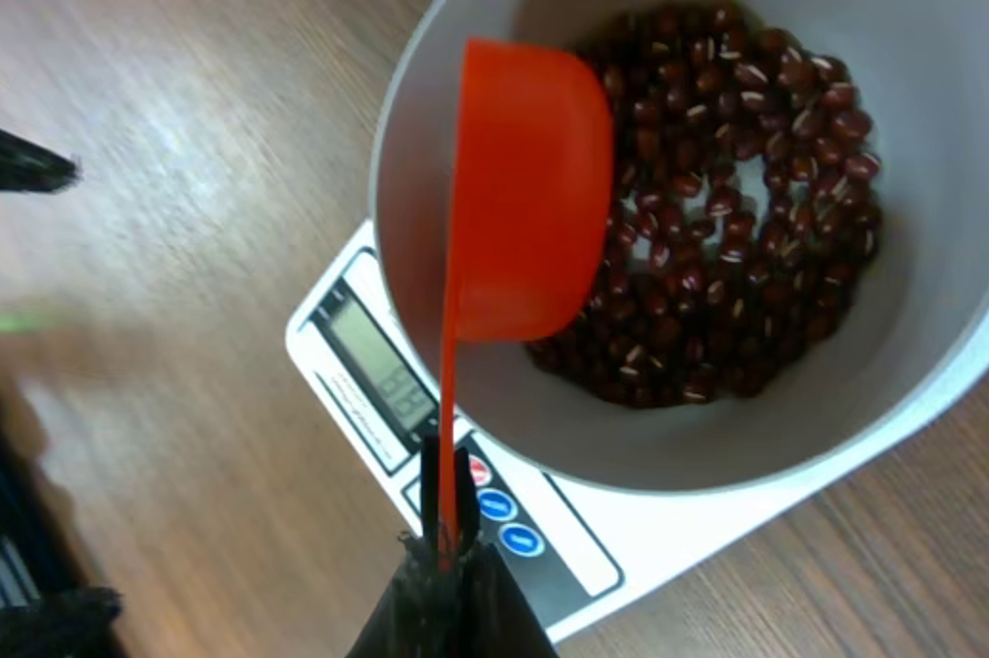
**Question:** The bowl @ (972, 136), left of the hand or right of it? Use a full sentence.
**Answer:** Relative to my fingers, the bowl @ (972, 136) is on my right.

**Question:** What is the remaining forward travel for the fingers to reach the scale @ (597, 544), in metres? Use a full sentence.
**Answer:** The fingertips would draw level with the scale @ (597, 544) after a forward move of 0.080 m.

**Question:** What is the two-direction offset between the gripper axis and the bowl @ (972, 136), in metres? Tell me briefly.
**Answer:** Go 0.089 m right and 0.059 m up.

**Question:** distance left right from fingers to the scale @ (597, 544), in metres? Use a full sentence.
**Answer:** The lateral move that lines the hand up with the scale @ (597, 544) is 0.042 m right.

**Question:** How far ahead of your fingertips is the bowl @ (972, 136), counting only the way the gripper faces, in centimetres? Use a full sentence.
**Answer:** The approach-axis offset between the TCP and the bowl @ (972, 136) is 4.2 cm.

